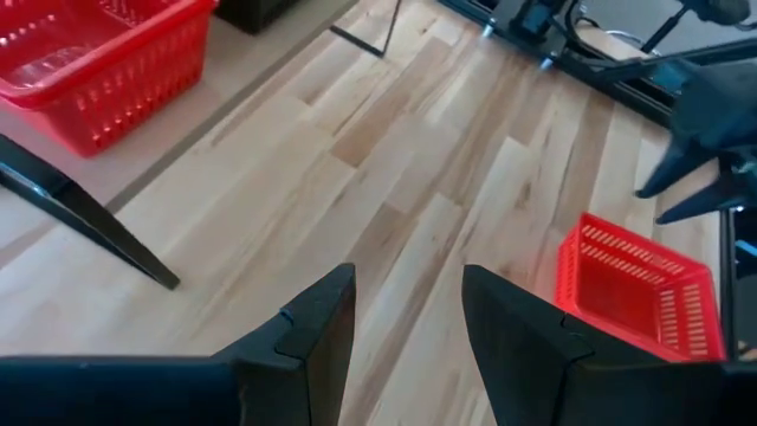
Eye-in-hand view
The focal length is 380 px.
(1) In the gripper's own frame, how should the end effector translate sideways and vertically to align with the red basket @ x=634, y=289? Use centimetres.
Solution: The gripper should go 28.3 centimetres to the right and 17.4 centimetres down.
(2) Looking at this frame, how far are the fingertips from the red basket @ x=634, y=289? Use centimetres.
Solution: I estimate 44.1 centimetres.
